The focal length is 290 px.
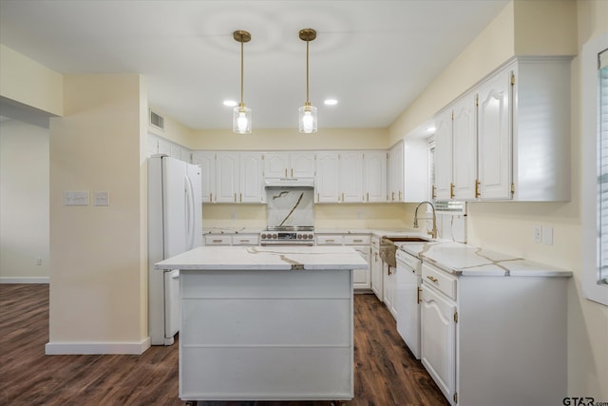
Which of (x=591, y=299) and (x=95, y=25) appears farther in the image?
(x=95, y=25)

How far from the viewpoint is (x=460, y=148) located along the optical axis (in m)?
2.41

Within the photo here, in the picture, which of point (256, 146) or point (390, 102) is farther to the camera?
point (256, 146)

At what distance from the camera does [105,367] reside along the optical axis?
2.51m

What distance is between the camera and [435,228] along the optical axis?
343 cm

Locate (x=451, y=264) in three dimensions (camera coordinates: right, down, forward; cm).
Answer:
(98, 41, 193)

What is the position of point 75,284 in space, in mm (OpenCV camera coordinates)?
(-2159, 772, 2770)

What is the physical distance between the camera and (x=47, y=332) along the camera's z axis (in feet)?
10.6

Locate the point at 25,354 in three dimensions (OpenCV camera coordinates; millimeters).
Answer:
(-2594, 1406, 2727)

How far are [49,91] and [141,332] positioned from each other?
2.38 metres

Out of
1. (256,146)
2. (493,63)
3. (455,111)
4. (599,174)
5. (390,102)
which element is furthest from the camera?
(256,146)

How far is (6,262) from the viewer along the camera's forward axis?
16.5 ft

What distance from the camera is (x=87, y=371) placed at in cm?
245

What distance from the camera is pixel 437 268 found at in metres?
2.09

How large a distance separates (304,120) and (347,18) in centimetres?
72

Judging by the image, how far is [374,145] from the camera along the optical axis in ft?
15.8

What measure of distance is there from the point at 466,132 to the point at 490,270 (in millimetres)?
1107

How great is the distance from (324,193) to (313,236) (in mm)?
769

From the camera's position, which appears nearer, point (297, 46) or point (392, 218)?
point (297, 46)

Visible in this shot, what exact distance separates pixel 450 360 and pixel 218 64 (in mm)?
2902

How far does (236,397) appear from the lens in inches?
74.5

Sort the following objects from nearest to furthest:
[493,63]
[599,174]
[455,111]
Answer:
[599,174], [493,63], [455,111]

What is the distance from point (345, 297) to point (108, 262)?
2.28 metres
